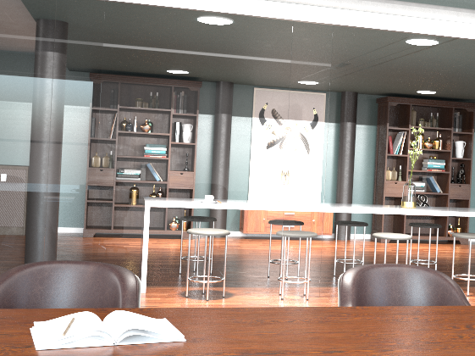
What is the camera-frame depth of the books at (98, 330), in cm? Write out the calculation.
Edge pixels: (30, 333), (172, 324)
Physical size across the line of sight ≈ 29.4 cm
Size in the image = √((172 - 30)² + (333 - 324)²) = 142 px
Focal length ≈ 750 px
Distance from the camera = focal length × physical size / size in the image = 750 × 29.4 / 142 = 155.3 cm
